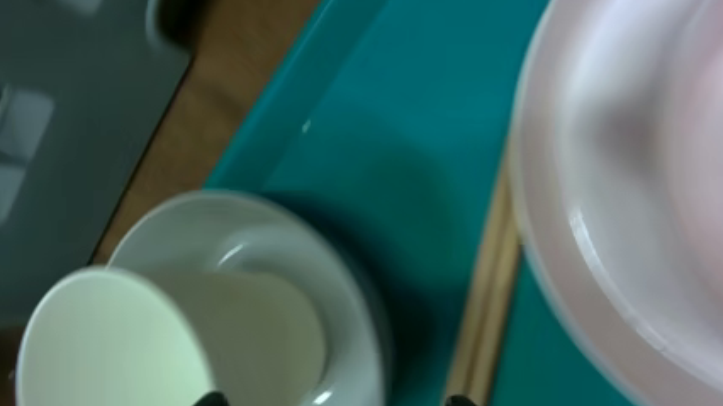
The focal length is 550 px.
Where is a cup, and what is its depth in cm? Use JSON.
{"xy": [140, 342], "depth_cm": 15.1}
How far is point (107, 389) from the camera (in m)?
0.16
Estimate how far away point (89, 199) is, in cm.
25.6
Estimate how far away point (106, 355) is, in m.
0.16
